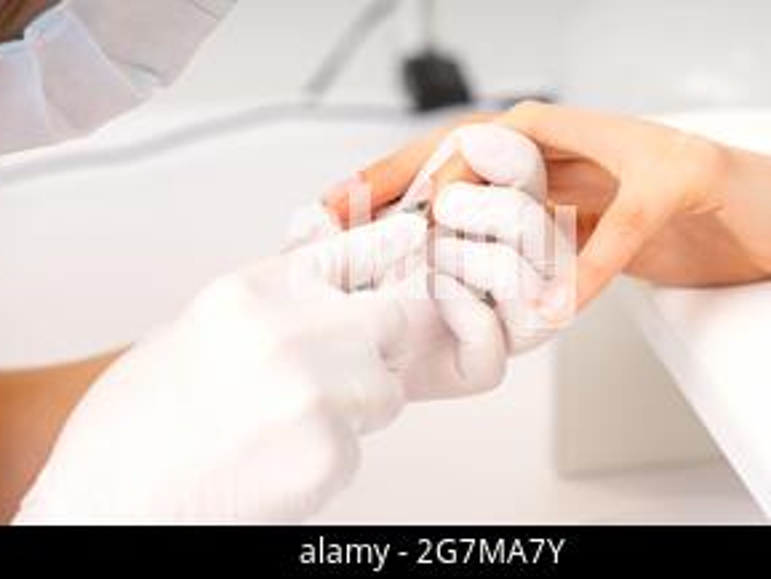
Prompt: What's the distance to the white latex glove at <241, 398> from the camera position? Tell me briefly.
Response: Somewhere near 70.6cm.

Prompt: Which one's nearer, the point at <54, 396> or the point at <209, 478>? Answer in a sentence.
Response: The point at <209, 478> is the nearer one.

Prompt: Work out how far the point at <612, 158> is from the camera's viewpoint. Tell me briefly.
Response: 81.0cm, roughly.

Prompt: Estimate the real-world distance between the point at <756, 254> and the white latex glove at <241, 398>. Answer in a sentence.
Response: That's roughly 24.2cm.

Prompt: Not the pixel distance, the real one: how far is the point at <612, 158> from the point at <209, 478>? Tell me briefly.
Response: Straight line: 22.8cm.

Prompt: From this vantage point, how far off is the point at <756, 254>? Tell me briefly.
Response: Estimated at 81.5cm.

